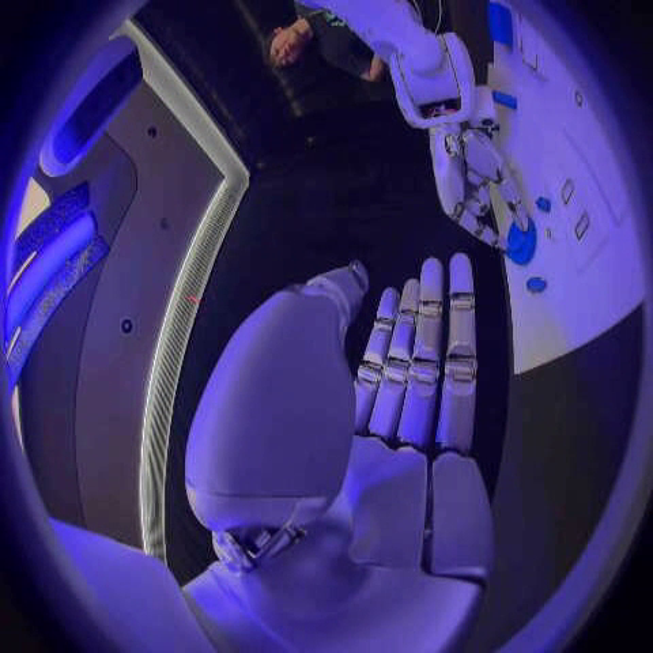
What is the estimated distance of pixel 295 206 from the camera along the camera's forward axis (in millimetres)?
1040

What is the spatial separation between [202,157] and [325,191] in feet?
4.128

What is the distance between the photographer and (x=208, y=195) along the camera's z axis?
128.7 cm

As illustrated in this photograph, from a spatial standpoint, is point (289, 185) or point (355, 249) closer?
point (355, 249)

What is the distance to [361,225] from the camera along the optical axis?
80.1cm

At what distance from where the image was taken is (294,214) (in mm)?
1017

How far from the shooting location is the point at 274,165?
1391mm

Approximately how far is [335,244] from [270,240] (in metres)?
0.460

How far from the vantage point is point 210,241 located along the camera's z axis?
49.48 inches

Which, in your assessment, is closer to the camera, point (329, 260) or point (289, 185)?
point (329, 260)

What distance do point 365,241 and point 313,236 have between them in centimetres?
28.4

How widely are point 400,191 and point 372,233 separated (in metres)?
0.258

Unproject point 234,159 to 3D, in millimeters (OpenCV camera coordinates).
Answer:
(-976, -1364, 1406)

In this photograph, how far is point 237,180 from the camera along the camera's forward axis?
59.54 inches

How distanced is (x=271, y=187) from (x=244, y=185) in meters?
0.568

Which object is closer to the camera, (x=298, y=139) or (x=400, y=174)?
(x=400, y=174)

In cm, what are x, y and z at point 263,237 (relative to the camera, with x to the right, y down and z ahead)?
(-43.4, -46.2, 107.4)

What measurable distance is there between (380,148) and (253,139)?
1.257m

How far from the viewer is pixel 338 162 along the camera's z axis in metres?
1.021

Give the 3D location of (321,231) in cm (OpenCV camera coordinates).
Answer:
(-4.4, -38.9, 88.3)

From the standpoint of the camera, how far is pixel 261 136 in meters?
1.284
